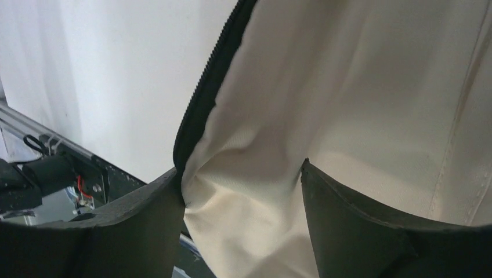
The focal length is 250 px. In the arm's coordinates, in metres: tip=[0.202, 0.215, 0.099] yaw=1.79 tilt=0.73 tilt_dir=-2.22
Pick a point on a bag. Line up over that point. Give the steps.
Bag: pixel (346, 83)
Spot straight below the gripper: (245, 167)
Offset right in the image ≈ 0.037 m
Offset up in the image ≈ 0.042 m
Image right, in the arm's axes = (cos(yaw), sin(yaw)) = (cos(1.79), sin(1.79)) = (-0.217, 0.976)
Image up, in the arm's axes = (-sin(yaw), cos(yaw)) = (-0.976, -0.217)
Move = offset right * image right + offset up * image up = 0.037 * (-0.217, 0.976) + 0.042 * (-0.976, -0.217) = (-0.049, 0.027) m
Goal = tip + move = (0.202, 0.215) + (-0.049, 0.027) = (0.153, 0.242) m
Length of the move = sqrt((-0.049)^2 + 0.027^2) = 0.056 m
Lined up before the move (within 0.02 m)? 0.056 >= 0.02, so no
